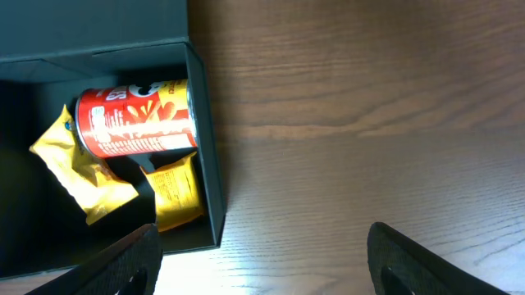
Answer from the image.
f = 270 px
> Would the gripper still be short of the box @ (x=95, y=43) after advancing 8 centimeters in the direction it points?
yes
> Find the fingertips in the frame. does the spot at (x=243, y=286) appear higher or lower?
lower
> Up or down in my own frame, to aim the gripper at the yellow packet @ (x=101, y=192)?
down
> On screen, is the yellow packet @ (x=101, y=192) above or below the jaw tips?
above
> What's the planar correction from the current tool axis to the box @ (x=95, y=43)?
left 13.1 centimeters; up 5.9 centimeters
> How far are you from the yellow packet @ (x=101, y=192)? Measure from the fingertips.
22.4 centimeters
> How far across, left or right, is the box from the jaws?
left 13.1 centimeters
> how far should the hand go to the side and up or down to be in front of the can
left 10.2 centimeters; up 0.3 centimeters
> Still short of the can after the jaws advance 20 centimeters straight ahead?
no
